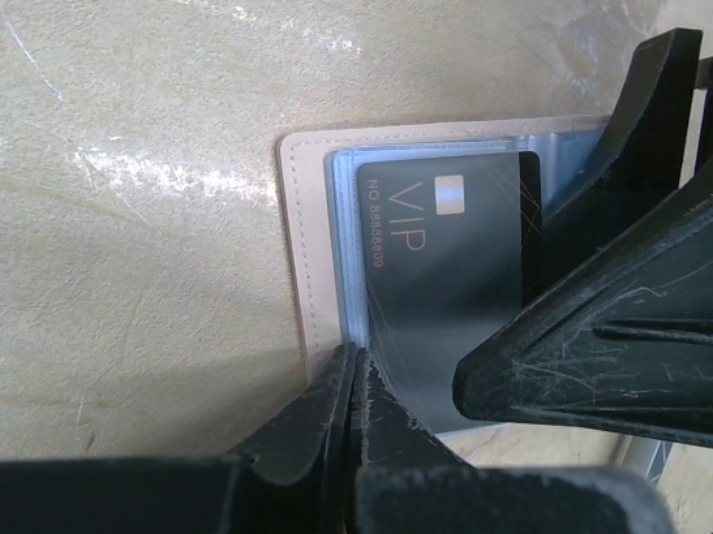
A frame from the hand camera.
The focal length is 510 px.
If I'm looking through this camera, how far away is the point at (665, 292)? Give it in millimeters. 107
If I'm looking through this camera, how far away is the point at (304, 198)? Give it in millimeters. 142
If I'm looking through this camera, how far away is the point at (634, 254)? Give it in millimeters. 104
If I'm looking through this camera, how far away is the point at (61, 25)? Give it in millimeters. 109
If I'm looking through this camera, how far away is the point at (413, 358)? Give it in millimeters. 154
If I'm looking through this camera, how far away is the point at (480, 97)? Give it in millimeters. 175
